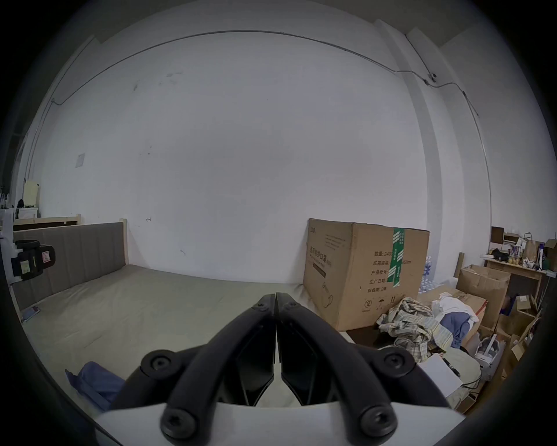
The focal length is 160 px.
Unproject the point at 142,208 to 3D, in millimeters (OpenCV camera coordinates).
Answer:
(-1109, -126, 1048)

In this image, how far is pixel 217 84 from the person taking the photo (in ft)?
3.452

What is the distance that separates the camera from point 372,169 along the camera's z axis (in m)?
1.226

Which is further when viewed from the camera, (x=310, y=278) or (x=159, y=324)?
(x=310, y=278)

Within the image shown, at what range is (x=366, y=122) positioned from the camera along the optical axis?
1.198 metres

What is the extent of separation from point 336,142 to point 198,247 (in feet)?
4.428

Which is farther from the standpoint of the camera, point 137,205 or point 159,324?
point 137,205

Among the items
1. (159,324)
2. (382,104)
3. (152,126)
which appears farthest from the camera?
(382,104)

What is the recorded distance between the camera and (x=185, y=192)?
1087 mm

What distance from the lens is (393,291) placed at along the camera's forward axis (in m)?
0.630

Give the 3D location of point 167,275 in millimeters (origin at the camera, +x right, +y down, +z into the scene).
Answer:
(-831, 386, 1017)

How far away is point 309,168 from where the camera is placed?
117.3cm

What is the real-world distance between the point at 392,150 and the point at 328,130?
68.6 centimetres

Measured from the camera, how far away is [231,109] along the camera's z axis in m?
1.085

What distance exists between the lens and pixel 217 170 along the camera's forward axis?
1105 millimetres

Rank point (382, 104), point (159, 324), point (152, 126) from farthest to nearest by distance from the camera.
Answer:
point (382, 104)
point (152, 126)
point (159, 324)

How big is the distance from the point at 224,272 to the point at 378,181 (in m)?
1.472

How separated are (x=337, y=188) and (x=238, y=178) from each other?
750 mm

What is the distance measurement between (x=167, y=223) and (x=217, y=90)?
1.191m

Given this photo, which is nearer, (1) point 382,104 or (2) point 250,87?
(2) point 250,87

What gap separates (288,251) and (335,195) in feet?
1.823

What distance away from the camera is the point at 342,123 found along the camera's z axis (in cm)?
117.8

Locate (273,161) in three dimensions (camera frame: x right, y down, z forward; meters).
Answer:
(-0.035, -0.449, 1.144)
